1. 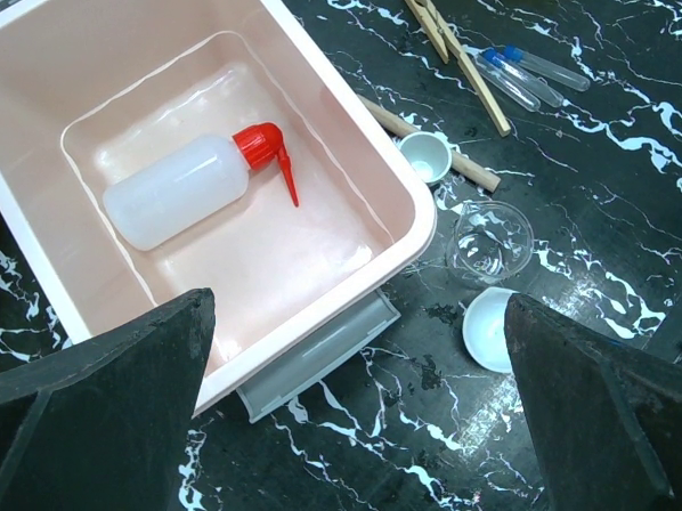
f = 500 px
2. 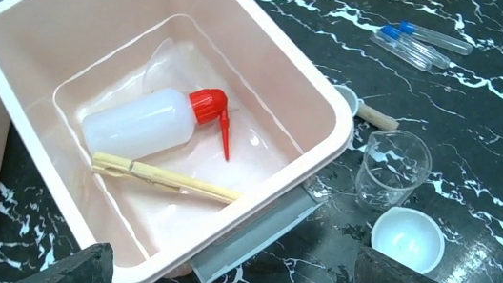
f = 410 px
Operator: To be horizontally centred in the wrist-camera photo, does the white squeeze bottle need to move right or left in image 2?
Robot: right
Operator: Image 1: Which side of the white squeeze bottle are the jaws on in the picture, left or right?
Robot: right
